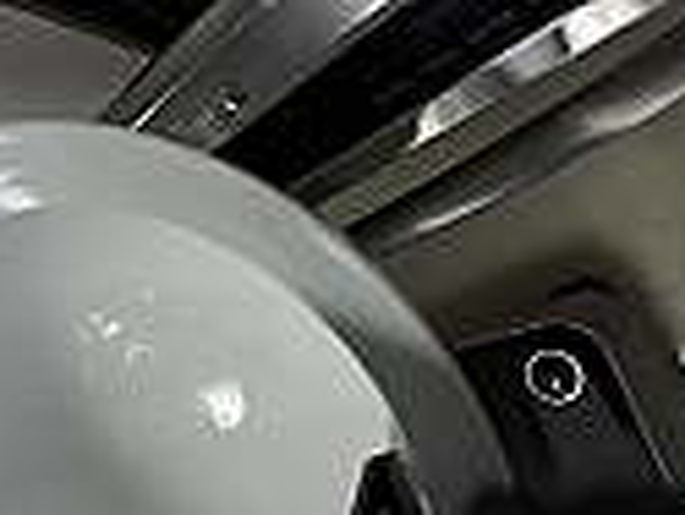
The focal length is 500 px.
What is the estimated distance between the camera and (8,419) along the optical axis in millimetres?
158

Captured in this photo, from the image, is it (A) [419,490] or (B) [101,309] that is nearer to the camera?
(A) [419,490]

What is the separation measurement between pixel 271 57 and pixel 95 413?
189 millimetres

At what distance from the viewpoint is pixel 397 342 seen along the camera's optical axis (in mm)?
97

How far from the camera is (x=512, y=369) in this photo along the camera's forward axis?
20.63 inches

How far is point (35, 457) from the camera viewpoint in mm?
161

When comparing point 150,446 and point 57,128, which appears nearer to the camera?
point 57,128

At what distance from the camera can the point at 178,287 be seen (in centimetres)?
14.0

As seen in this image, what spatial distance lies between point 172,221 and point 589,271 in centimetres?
73.1

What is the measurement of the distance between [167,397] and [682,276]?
0.722 metres

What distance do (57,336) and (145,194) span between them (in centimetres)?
7.3

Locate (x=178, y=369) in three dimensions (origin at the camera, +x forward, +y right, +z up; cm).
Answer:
(15.2, -5.0, -3.4)

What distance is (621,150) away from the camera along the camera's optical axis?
0.704 meters

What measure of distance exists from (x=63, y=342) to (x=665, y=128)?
0.772 m

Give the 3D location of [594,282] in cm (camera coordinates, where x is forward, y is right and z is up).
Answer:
(71.6, 36.7, -3.6)

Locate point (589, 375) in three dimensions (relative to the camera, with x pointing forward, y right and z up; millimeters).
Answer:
(481, 241, -116)

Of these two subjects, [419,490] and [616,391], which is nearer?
[419,490]

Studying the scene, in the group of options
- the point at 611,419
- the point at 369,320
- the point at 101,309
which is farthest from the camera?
the point at 611,419

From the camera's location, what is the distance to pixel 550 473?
493 mm

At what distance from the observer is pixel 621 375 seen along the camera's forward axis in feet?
1.533

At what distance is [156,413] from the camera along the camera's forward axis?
159mm

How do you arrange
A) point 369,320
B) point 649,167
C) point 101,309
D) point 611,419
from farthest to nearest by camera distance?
point 649,167
point 611,419
point 101,309
point 369,320

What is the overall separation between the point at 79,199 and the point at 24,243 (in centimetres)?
2.8
